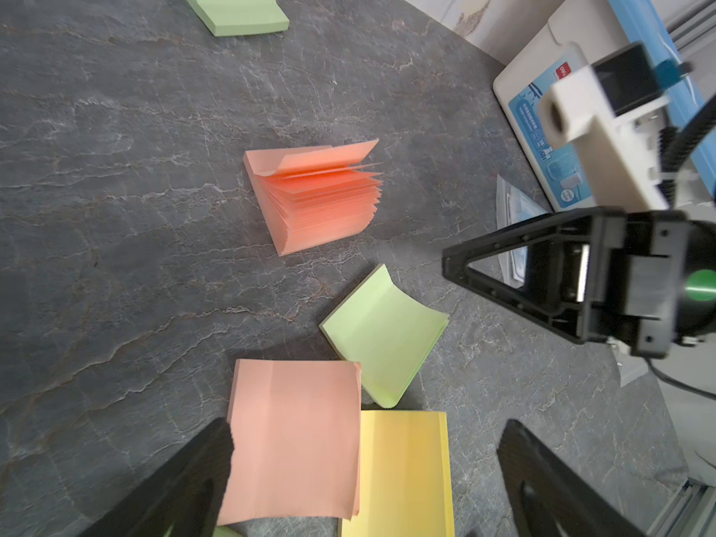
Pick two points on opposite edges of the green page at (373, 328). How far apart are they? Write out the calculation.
True size ≈ 7.3 cm
Opposite edges: (341, 303), (420, 365)
Size in the image = √((420 − 341)² + (365 − 303)²) = 100 px
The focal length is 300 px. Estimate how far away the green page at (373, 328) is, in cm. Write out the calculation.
Distance from the camera = focal length × true size / size in the image = 300 × 7.3 / 100 = 21.9 cm
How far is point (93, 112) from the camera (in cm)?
18.2
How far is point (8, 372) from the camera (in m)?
0.135
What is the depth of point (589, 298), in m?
0.148
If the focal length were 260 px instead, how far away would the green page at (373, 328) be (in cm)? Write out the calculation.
Distance from the camera = focal length × true size / size in the image = 260 × 7.3 / 100 = 19.0 cm
